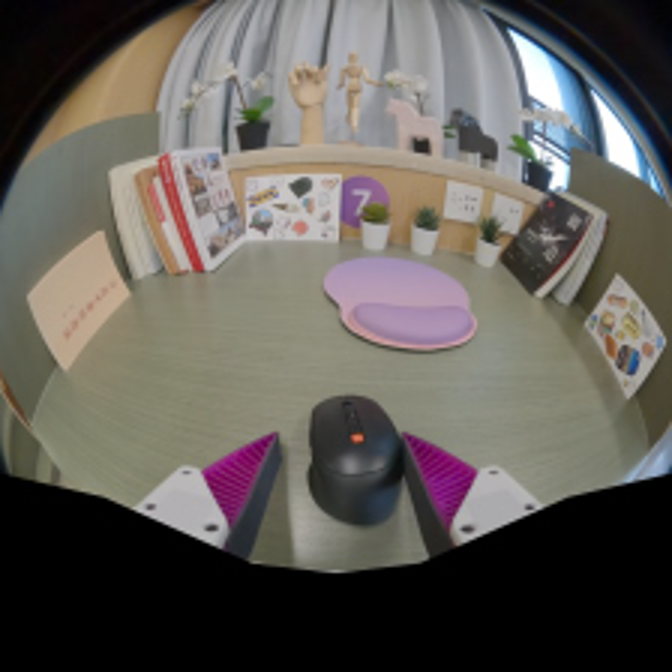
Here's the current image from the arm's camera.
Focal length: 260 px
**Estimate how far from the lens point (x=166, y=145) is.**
Close to 0.584 m.

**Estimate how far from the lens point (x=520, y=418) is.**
Close to 0.212 m.

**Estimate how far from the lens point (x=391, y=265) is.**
Close to 0.448 m.

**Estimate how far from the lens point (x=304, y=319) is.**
Close to 0.330 m.

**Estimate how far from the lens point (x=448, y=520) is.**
Close to 0.069 m.

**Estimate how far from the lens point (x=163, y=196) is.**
Close to 0.340 m.

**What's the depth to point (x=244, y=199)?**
About 0.506 m.

